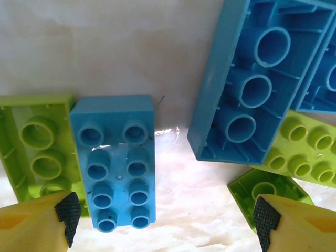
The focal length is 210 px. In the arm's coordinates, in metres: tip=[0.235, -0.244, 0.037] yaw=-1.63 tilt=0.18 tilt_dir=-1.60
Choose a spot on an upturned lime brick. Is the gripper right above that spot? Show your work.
Upturned lime brick: at (36, 147)
Spot straight below the gripper: (158, 170)
Error right in the image ≈ -0.053 m
Error up in the image ≈ 0.027 m
Image right, in the arm's axes = (cos(yaw), sin(yaw)) = (cos(-1.63), sin(-1.63)) = (-0.059, -0.998)
Image up, in the arm's axes = (-sin(yaw), cos(yaw)) = (0.998, -0.059)
Move = error right × image right + error up × image up = -0.053 × (-0.059, -0.998) + 0.027 × (0.998, -0.059) = (0.030, 0.051) m
New position = tip + move = (0.235, -0.244) + (0.030, 0.051) = (0.265, -0.193) m
Length of the move = √(0.030² + 0.051²) = 0.059 m
Lined up (within 0.02 m)? 0.059 ≥ 0.02, so no
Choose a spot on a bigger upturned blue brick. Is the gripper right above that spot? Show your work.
Bigger upturned blue brick: at (247, 89)
Spot straight below the gripper: (158, 170)
Error right in the image ≈ 0.034 m
Error up in the image ≈ 0.050 m
Image right, in the arm's axes = (cos(yaw), sin(yaw)) = (cos(-1.63), sin(-1.63)) = (-0.059, -0.998)
Image up, in the arm's axes = (-sin(yaw), cos(yaw)) = (0.998, -0.059)
Move = error right × image right + error up × image up = 0.034 × (-0.059, -0.998) + 0.050 × (0.998, -0.059) = (0.048, -0.037) m
New position = tip + move = (0.235, -0.244) + (0.048, -0.037) = (0.283, -0.281) m
Length of the move = √(0.048² + (-0.037)²) = 0.061 m
Lined up (within 0.02 m)? 0.061 ≥ 0.02, so no
